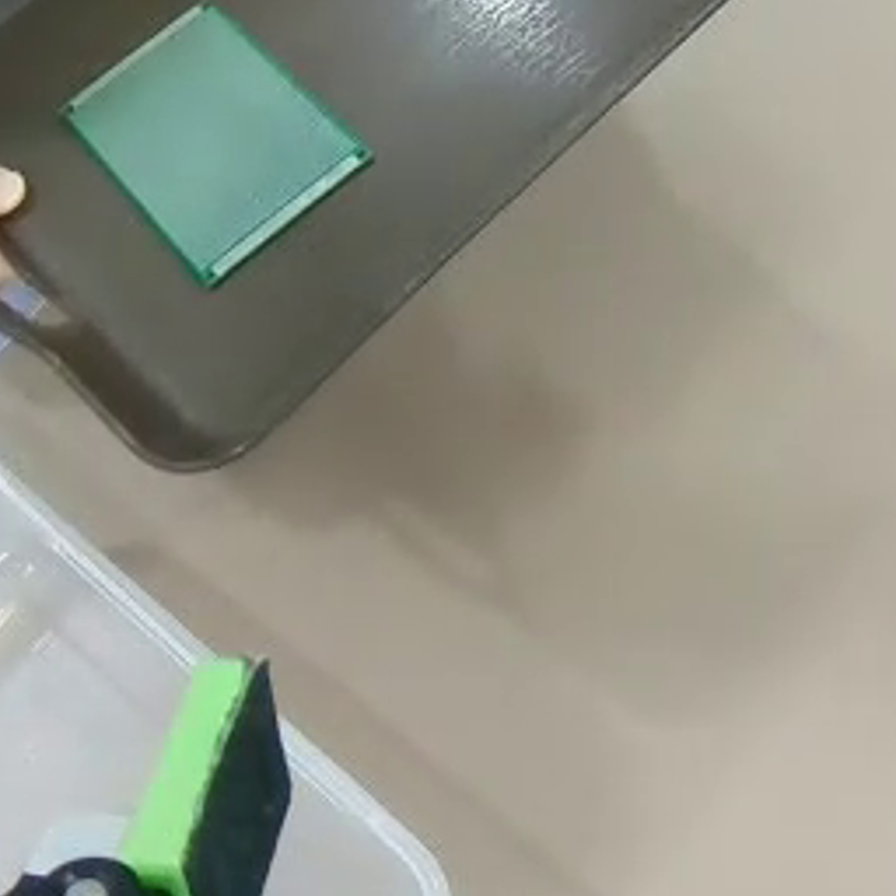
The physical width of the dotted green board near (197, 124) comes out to 8.4 centimeters.
